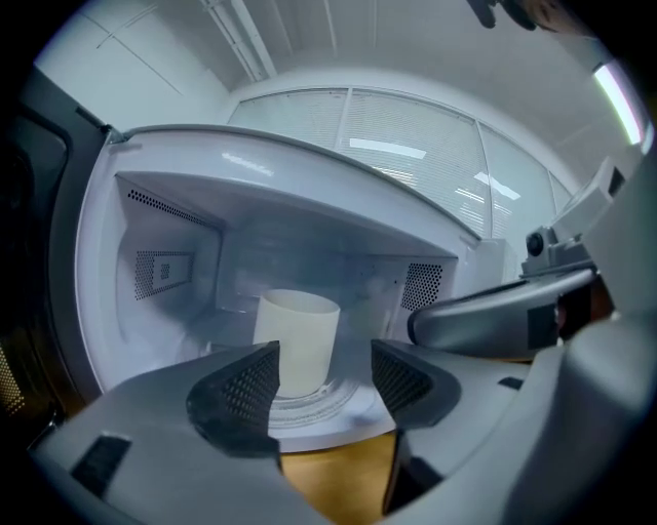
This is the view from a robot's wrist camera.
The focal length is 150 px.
### Estimate the distance between the camera and the point at (388, 305).
[A] 35 cm
[B] 7 cm
[C] 21 cm
[D] 12 cm
[C]

### The point at (188, 319) to the point at (448, 214), how far?
[A] 37 cm
[B] 23 cm
[A]

### how far between the point at (419, 301) and the point at (388, 305)
[A] 5 cm
[B] 3 cm
[A]

### the depth at the point at (448, 214)?
[A] 23 cm
[B] 47 cm
[C] 5 cm
[D] 11 cm
[D]

### What depth does the camera see the point at (233, 319) at?
[A] 90 cm
[B] 50 cm
[C] 28 cm
[D] 161 cm
[C]

### If you measured from the camera, would the point at (326, 398) or the point at (188, 319) be closer?
[A] the point at (326, 398)
[B] the point at (188, 319)
[A]

